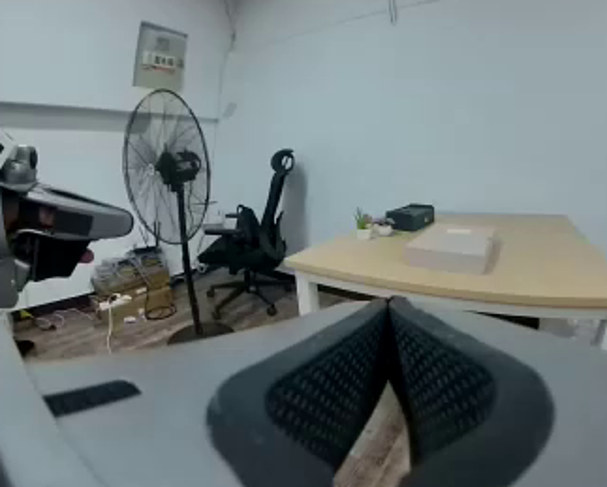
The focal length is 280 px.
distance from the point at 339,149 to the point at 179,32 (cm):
177
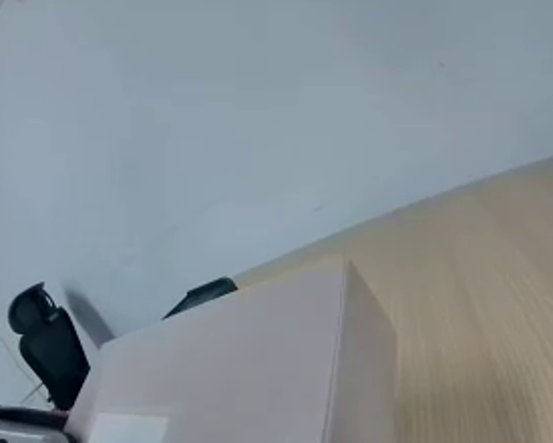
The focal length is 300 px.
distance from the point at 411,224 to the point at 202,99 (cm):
60
